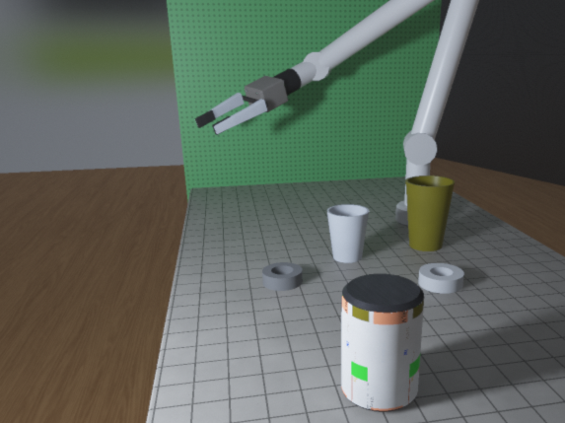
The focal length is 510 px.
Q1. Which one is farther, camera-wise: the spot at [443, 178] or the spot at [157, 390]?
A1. Farther: the spot at [443, 178]

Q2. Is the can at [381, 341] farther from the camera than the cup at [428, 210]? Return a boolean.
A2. false

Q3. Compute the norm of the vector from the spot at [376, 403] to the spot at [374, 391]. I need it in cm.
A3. Looks like 1.3 cm.

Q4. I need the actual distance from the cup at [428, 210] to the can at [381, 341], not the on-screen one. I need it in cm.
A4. approx 41.4 cm

